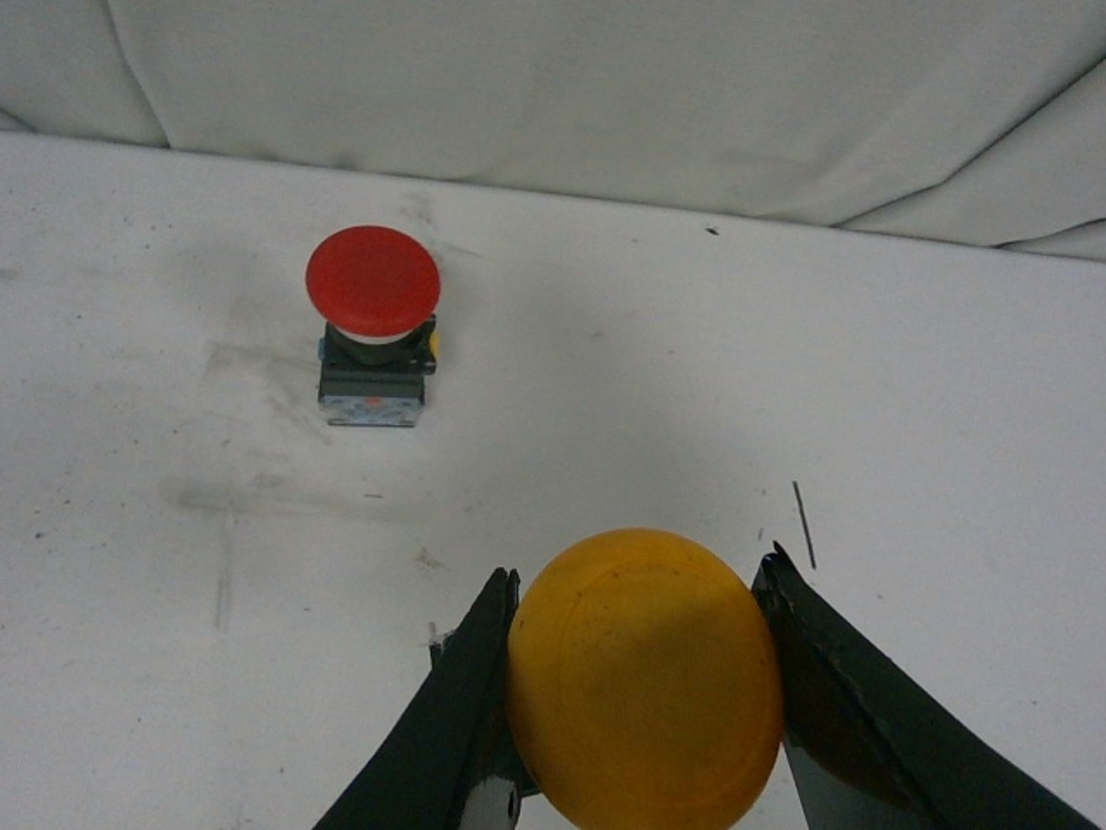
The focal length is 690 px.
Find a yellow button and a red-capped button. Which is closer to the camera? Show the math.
Yellow button: pixel (647, 704), depth ≈ 7.8 cm
Red-capped button: pixel (374, 284), depth ≈ 19.9 cm
Comparison: 7.8 < 19.9
Closer: yellow button
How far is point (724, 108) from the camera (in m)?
0.269
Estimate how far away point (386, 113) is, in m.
0.267
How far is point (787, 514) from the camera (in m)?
0.285
